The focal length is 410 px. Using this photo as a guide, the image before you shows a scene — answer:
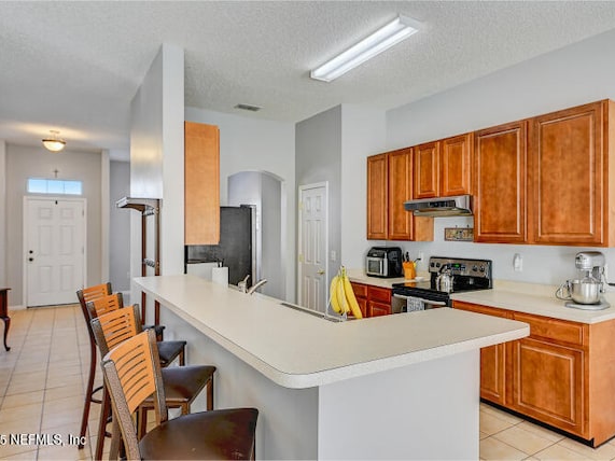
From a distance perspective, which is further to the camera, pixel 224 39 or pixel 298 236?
pixel 298 236

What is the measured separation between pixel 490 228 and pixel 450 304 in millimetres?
768

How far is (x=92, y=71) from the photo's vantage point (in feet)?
12.9

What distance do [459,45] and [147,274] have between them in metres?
3.48

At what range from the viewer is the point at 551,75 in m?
3.43

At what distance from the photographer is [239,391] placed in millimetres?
1953

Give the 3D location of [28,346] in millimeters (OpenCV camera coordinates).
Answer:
(-3428, 1422, 4989)

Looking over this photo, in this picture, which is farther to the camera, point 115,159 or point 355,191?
point 115,159

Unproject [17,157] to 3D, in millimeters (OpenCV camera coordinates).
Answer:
(-5189, -1302, 7272)

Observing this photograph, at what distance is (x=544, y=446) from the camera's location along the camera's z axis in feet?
8.82

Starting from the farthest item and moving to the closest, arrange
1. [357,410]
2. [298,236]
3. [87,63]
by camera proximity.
[298,236] → [87,63] → [357,410]

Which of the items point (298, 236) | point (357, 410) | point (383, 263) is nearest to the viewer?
point (357, 410)

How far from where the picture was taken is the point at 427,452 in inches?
65.2

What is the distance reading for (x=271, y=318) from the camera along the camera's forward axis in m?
1.81

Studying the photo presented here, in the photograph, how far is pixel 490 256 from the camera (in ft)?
12.9

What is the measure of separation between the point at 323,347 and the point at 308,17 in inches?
95.2

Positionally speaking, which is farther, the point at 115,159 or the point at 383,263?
the point at 115,159

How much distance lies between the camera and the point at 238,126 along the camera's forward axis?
17.9 ft

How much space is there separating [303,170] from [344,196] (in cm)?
102

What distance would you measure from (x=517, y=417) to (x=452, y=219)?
6.42 feet

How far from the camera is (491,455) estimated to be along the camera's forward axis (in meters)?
2.58

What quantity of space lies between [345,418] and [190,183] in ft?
8.84

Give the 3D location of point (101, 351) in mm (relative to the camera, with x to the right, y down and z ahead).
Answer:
(-923, 543, 1821)
